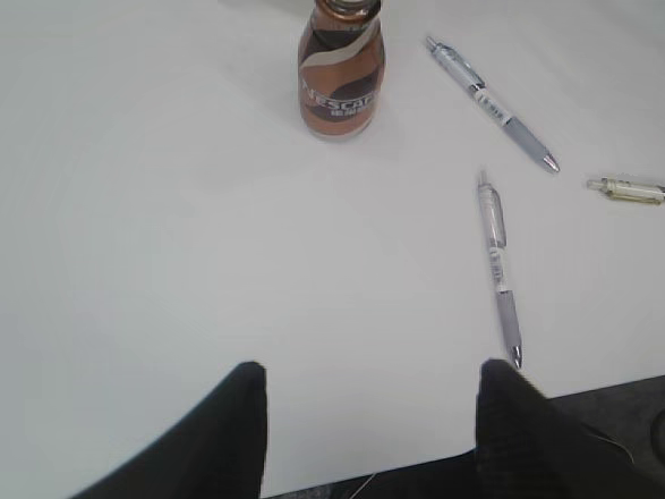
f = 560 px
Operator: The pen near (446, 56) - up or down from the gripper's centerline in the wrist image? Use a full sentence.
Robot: In my own camera frame, to point at the pen near (446, 56) I have to go up.
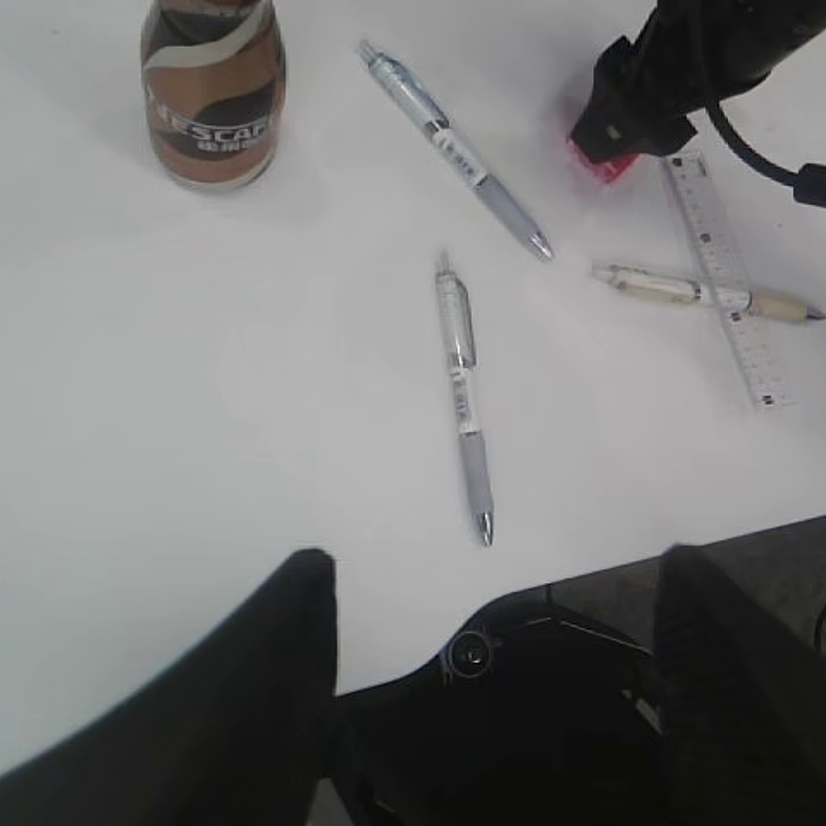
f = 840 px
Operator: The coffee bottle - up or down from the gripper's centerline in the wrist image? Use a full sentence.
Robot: In my own camera frame, to point at the coffee bottle I have to go up.
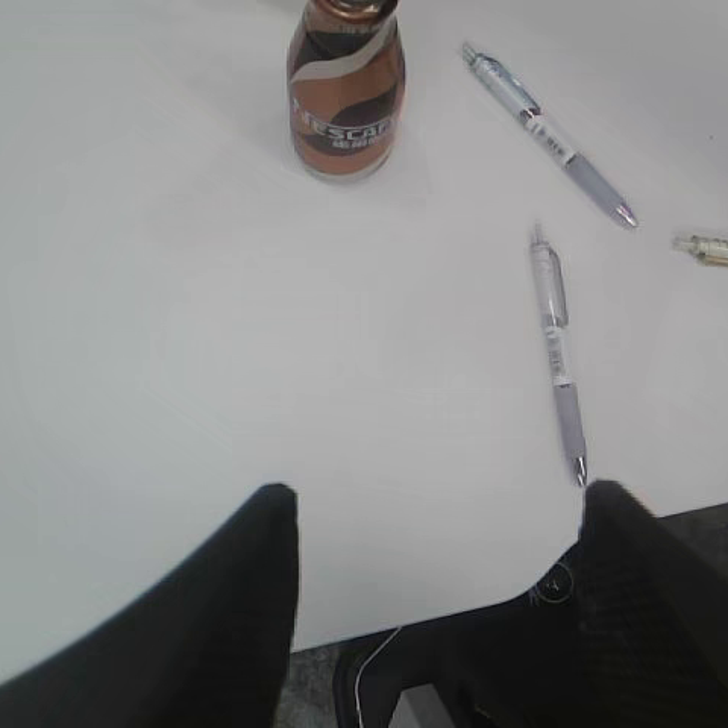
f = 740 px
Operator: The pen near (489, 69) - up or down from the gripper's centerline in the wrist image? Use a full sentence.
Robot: In my own camera frame, to point at the pen near (489, 69) I have to go up.
